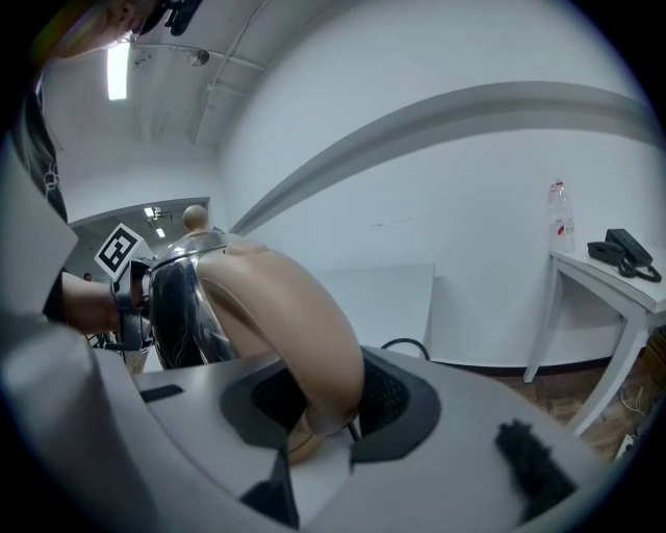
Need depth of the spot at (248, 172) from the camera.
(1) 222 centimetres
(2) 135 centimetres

(2) 135 centimetres

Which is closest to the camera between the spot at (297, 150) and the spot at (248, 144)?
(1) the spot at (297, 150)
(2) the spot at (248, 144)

(1) the spot at (297, 150)

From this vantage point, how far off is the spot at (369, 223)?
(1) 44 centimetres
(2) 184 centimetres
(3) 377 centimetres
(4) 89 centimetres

(4) 89 centimetres

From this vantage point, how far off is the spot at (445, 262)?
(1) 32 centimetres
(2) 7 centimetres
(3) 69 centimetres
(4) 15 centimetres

(3) 69 centimetres

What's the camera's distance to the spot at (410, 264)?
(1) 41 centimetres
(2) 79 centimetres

(2) 79 centimetres

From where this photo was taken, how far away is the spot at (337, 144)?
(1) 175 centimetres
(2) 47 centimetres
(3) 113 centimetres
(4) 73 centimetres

(4) 73 centimetres

